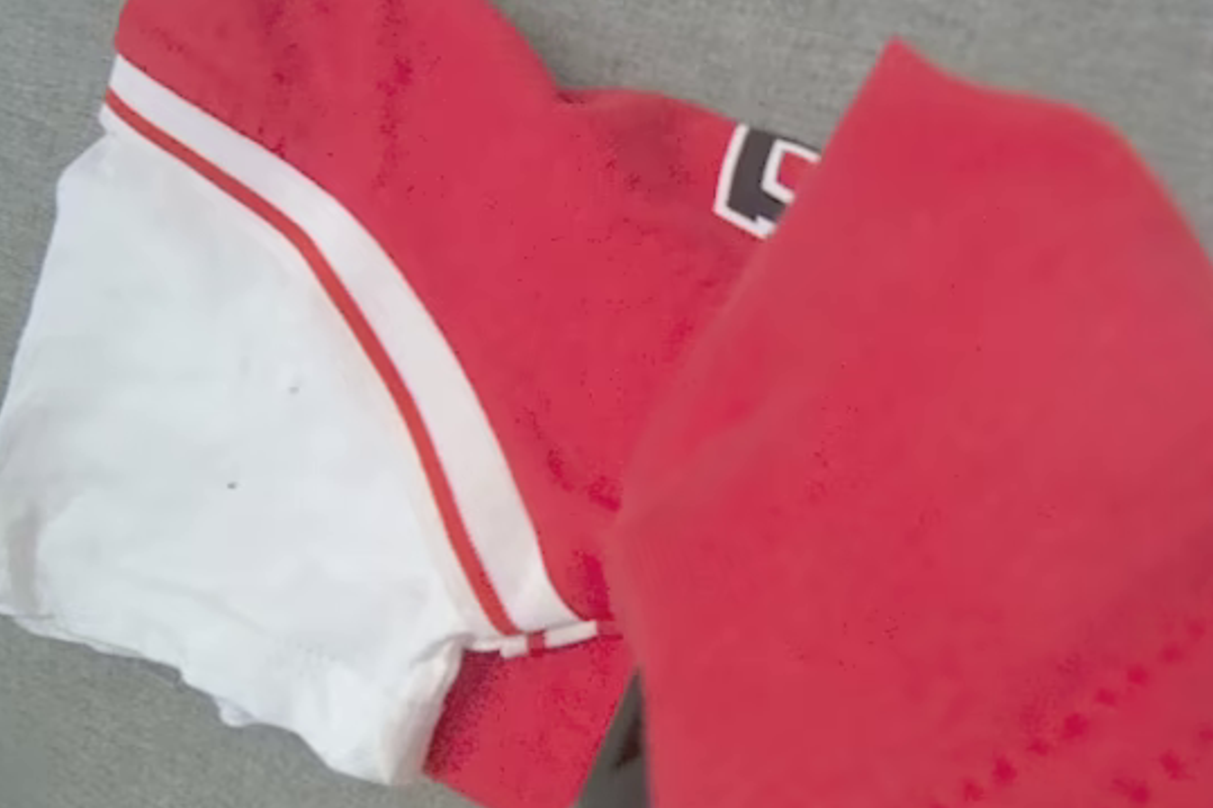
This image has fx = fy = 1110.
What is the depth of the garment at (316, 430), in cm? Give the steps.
True size ≈ 15.1 cm
Endpoints: (202, 687), (502, 18)
Size in the image = √((502 − 202)² + (687 − 18)²) = 733 px
Depth = focal length × true size / size in the image = 1110 × 15.1 / 733 = 22.9 cm
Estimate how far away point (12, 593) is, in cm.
25.3
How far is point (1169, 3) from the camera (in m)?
0.196
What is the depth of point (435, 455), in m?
0.209
